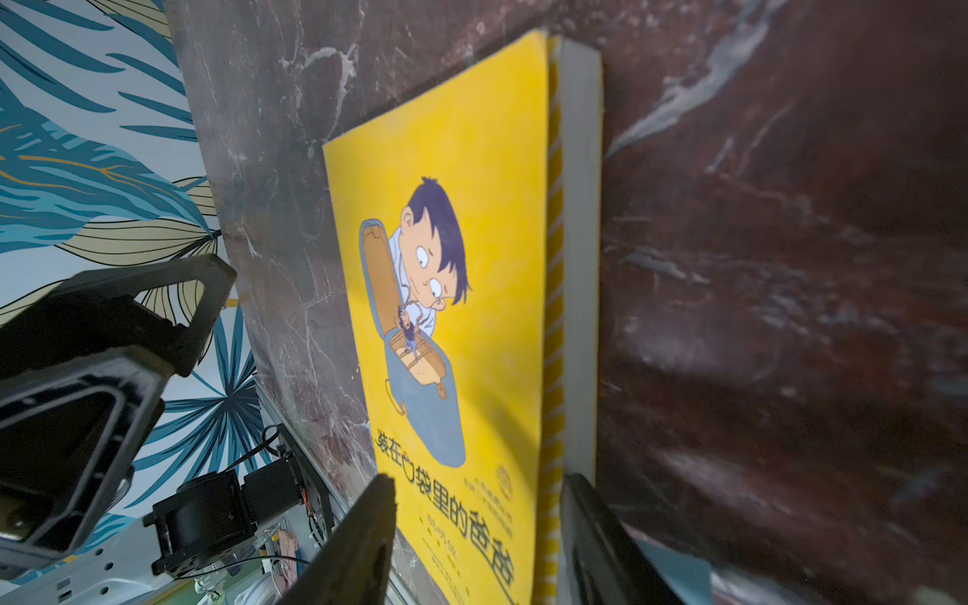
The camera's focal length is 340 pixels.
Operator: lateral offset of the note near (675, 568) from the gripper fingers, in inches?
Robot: Right: 2.2 in
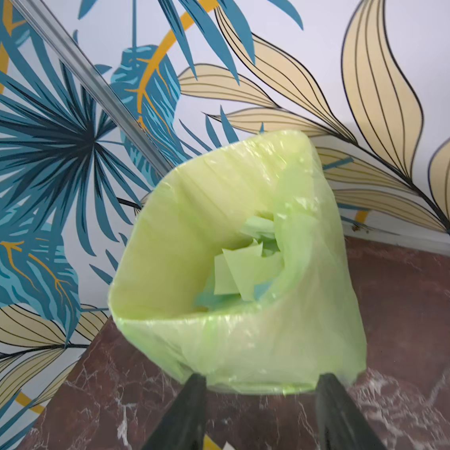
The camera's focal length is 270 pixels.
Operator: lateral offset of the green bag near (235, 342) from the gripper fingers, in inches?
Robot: Left: 0.7 in
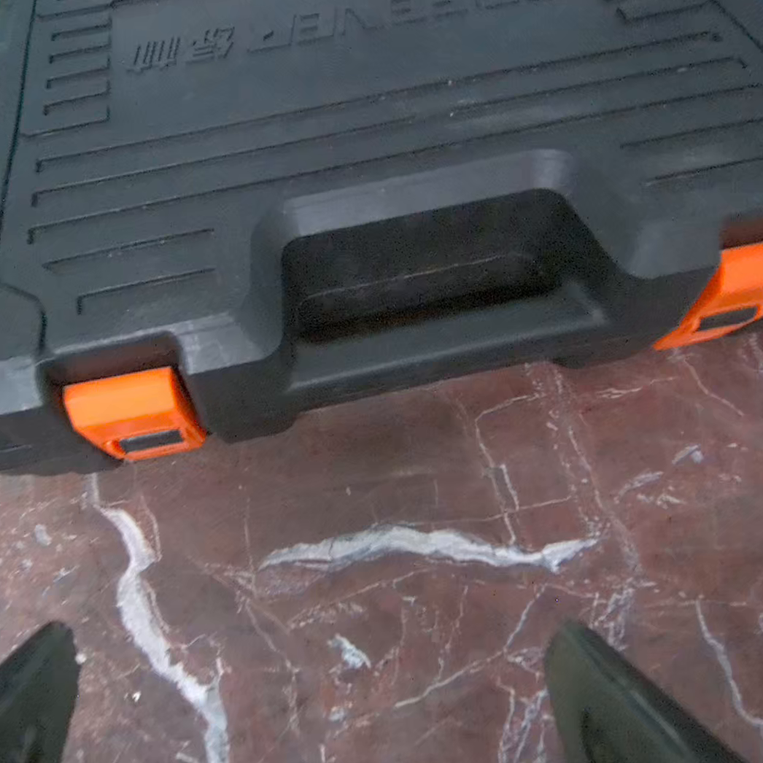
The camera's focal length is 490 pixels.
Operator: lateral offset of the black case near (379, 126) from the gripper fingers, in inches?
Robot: Right: 1.0 in
